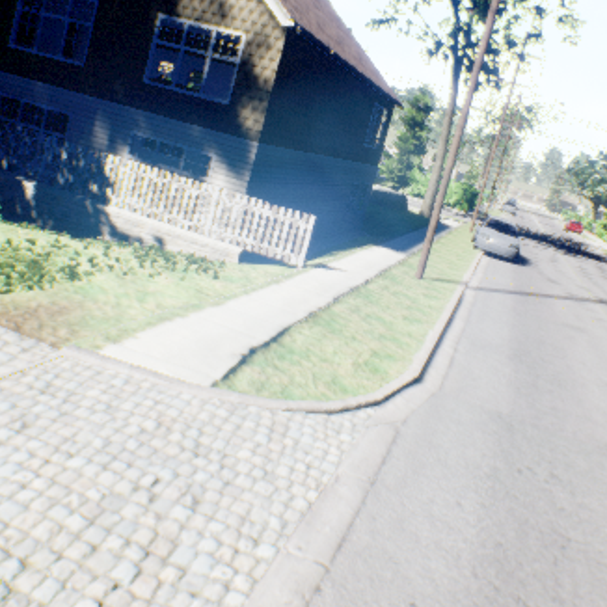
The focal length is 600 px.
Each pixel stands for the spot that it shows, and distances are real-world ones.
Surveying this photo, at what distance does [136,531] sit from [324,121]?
713 inches

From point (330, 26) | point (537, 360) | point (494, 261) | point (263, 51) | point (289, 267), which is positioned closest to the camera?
point (537, 360)

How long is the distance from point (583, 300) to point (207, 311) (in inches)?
618

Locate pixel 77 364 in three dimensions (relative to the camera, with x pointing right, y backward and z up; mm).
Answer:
(-2406, -6958, -577)

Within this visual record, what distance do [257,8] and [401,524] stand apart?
47.7 feet

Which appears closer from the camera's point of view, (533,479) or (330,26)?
(533,479)

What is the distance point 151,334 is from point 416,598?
183 inches

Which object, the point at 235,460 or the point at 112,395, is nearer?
the point at 235,460

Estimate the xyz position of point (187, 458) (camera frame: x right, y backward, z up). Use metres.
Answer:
(-0.98, -5.65, -1.29)

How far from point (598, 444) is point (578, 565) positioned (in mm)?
3250

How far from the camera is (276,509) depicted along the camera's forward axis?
17.3 feet

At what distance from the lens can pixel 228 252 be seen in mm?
14487

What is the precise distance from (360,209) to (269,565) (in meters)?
26.4

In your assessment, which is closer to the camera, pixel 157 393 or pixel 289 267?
pixel 157 393

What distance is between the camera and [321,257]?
17815 millimetres

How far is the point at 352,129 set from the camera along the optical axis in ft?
79.2

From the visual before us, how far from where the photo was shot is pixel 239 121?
1651 cm

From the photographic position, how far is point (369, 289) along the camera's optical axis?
1337cm

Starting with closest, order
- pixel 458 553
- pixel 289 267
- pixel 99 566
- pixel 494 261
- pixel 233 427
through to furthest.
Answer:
pixel 99 566, pixel 458 553, pixel 233 427, pixel 289 267, pixel 494 261

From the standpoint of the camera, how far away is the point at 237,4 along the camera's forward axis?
1589 cm

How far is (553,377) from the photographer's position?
10780 millimetres

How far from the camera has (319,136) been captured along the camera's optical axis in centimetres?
2075

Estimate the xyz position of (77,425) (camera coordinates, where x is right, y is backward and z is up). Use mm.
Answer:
(-1956, -5766, -1004)
